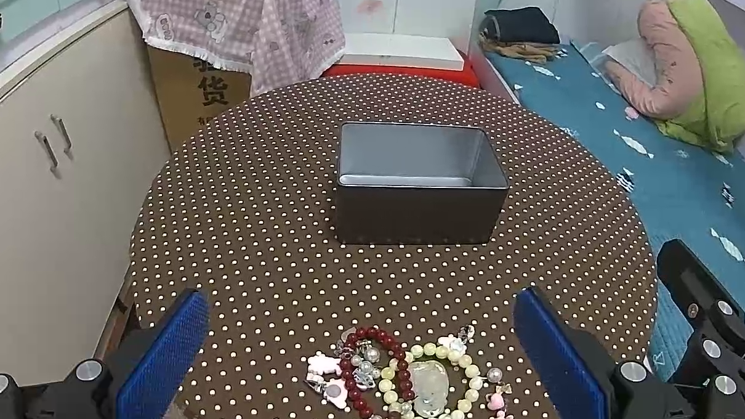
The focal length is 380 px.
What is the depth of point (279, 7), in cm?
97.6
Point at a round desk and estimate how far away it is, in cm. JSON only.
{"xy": [263, 252], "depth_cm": 32.2}
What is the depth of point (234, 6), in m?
0.898
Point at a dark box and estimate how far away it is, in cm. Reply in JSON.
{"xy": [420, 192], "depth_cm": 29.6}
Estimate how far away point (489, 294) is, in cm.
29.8
